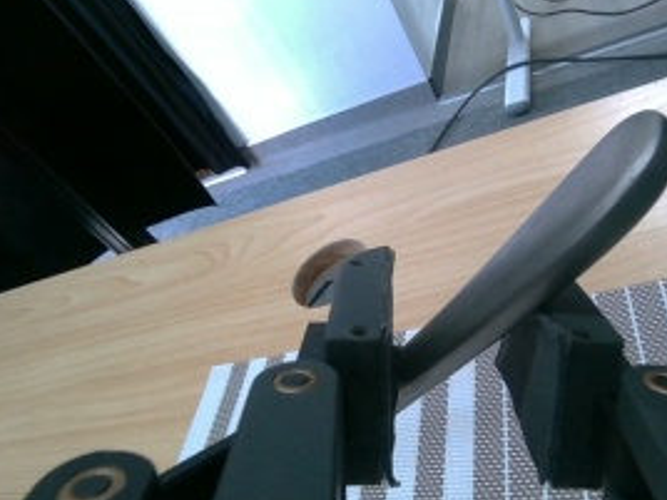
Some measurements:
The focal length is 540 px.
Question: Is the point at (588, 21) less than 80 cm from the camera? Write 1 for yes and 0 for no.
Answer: 0

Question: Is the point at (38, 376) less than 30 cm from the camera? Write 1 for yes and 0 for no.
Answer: 0

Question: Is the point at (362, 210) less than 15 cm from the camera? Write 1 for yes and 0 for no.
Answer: 0

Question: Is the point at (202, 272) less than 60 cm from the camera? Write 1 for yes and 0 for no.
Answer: 1

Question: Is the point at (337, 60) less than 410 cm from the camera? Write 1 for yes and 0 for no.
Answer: 1

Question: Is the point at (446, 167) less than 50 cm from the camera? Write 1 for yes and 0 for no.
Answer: 1

